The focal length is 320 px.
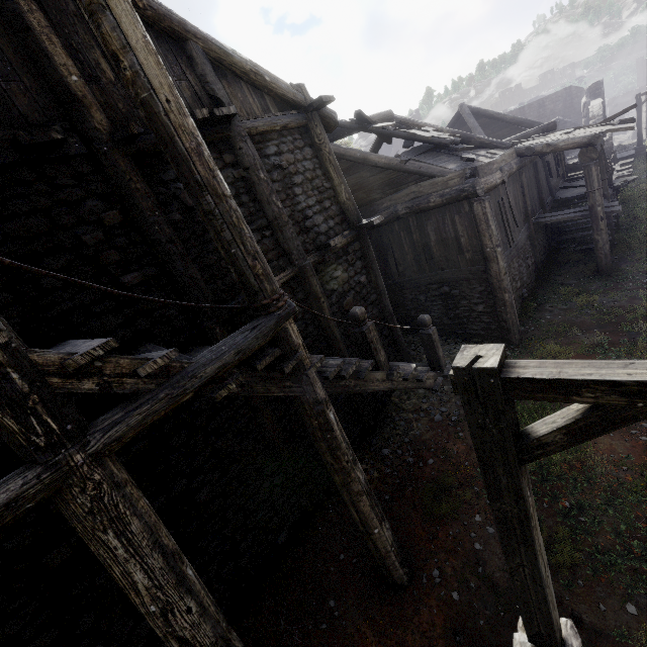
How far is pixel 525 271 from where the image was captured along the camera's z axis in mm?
12062

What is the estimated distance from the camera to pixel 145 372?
2703mm

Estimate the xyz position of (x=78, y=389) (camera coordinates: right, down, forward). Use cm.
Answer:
(-189, 51, 249)

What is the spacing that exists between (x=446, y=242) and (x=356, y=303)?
162 inches

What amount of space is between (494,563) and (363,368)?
12.9ft

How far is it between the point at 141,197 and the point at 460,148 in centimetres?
1024

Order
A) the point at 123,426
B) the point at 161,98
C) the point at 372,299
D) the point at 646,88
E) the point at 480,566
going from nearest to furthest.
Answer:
1. the point at 123,426
2. the point at 161,98
3. the point at 480,566
4. the point at 372,299
5. the point at 646,88

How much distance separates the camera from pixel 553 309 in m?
11.3

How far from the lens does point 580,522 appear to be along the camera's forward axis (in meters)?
5.40

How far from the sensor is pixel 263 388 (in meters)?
3.69

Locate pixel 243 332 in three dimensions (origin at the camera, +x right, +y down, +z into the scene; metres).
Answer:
(-0.88, 0.09, 3.54)

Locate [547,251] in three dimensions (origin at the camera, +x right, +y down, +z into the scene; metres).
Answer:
(10.23, -3.30, 14.77)

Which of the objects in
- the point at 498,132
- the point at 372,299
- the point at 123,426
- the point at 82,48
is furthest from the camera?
the point at 498,132

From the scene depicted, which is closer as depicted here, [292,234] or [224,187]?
[224,187]

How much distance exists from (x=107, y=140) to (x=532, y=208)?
48.6 ft

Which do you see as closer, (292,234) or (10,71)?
(10,71)

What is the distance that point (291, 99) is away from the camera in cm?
718

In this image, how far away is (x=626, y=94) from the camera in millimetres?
57406

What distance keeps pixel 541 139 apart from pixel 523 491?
1476 cm

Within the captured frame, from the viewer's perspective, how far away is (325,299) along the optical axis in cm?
738

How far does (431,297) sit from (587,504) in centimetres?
721

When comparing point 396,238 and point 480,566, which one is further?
point 396,238

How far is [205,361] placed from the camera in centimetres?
319
